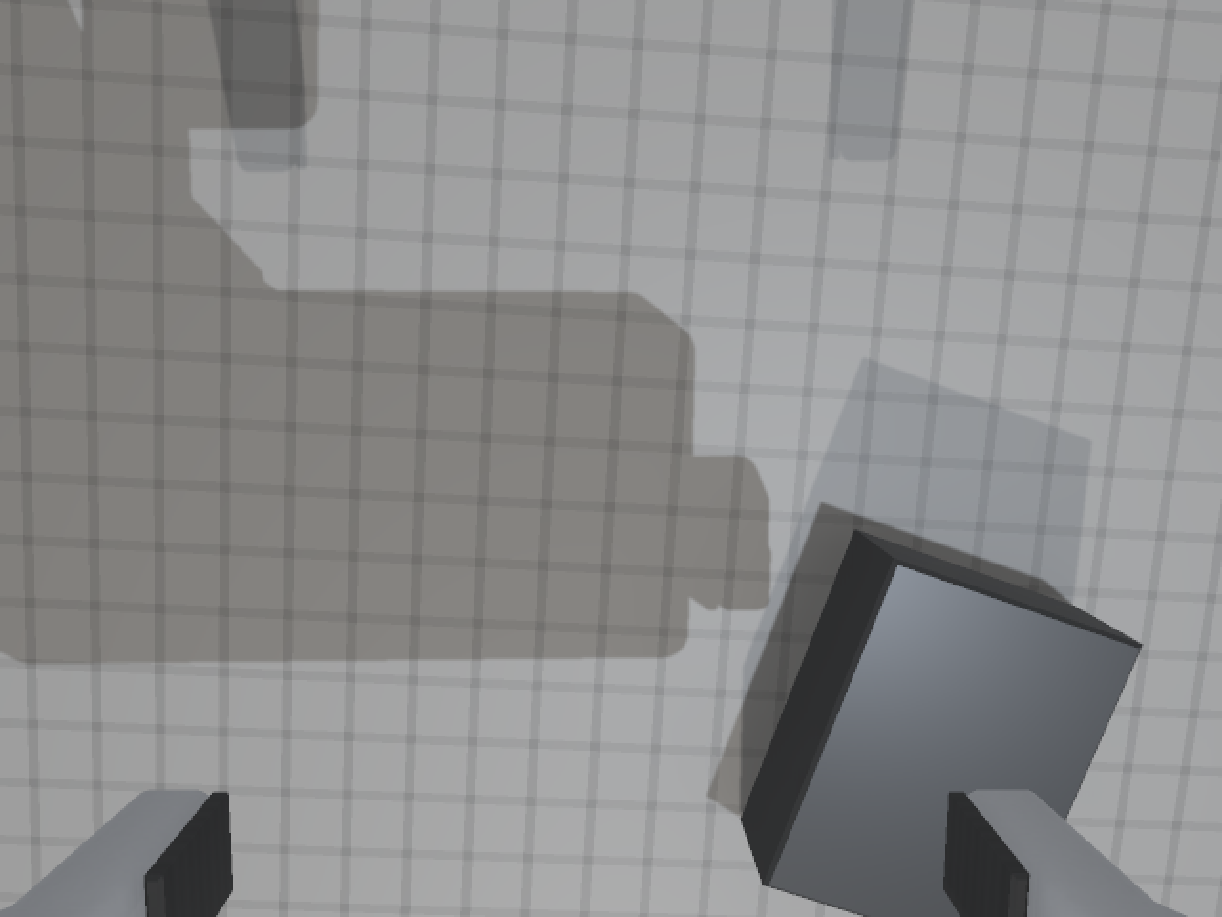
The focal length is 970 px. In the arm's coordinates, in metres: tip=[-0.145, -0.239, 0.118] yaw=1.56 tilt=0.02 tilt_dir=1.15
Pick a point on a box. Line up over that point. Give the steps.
Box: at (923, 725)
Where the gripper would land: (584, 650)
Offset right in the image ≈ 0.057 m
Offset up in the image ≈ -0.004 m
Image right, in the arm's axes = (cos(yaw), sin(yaw)) = (cos(1.56), sin(1.56)) = (0.011, 1.000)
Image up, in the arm's axes = (-sin(yaw), cos(yaw)) = (-1.000, 0.011)
Move = offset right × image right + offset up × image up = 0.057 × (0.011, 1.000) + (-0.004) × (-1.000, 0.011) = (0.005, 0.057) m
Target = tip + move = (-0.145, -0.239) + (0.005, 0.057) = (-0.140, -0.182) m
Distance to move = √(0.005² + 0.057²) = 0.057 m
Lined up before moving (within 0.02 m)? 0.057 ≥ 0.02, so no
